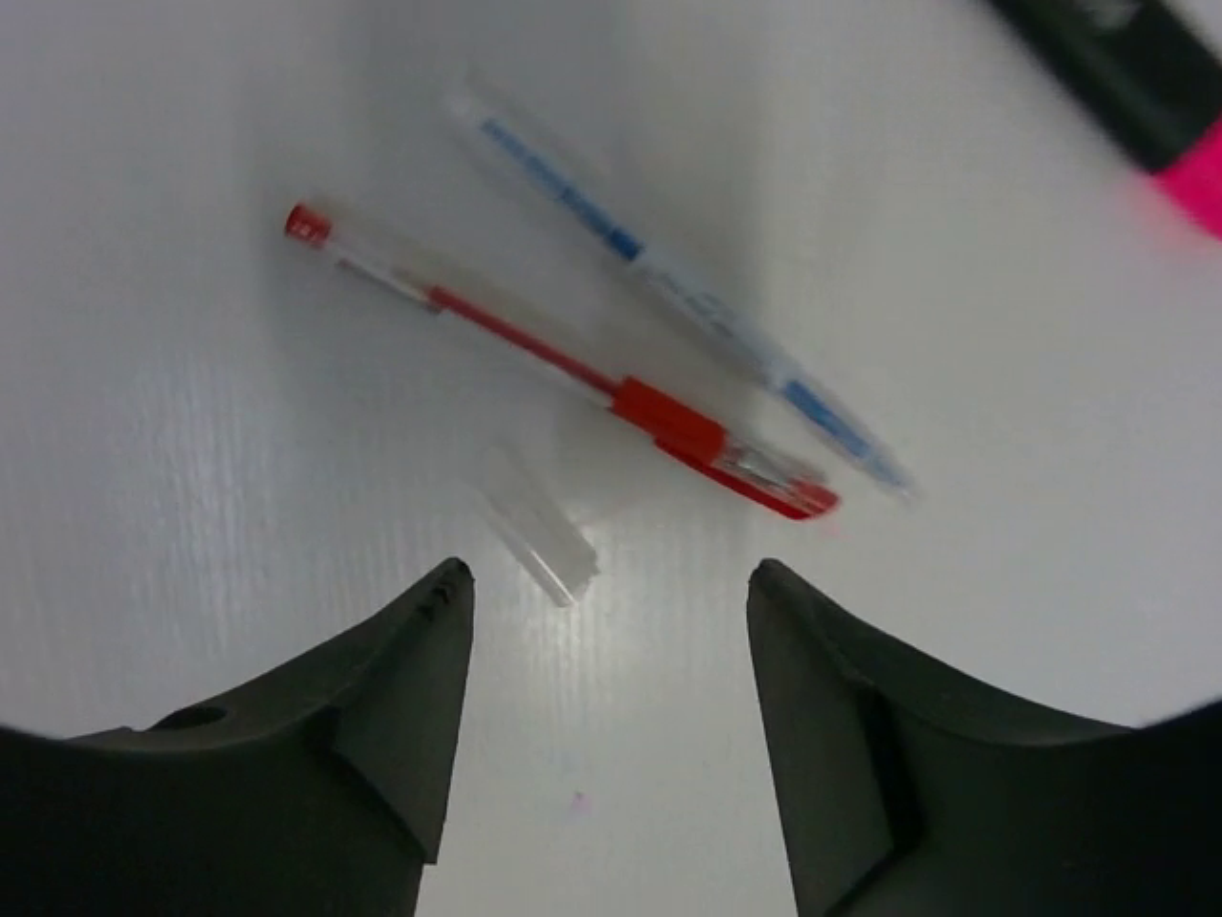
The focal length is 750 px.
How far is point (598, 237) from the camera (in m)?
0.18
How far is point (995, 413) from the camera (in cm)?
20.4
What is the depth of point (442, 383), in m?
0.18
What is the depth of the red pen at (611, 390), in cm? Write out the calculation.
True size: about 14.9 cm
Edge pixels: (292, 212), (829, 511)
Apparent size = sqrt((829 - 292)^2 + (511 - 212)^2) = 615 px
Depth = focal length * true size / apparent size = 750 * 14.9 / 615 = 18.2 cm
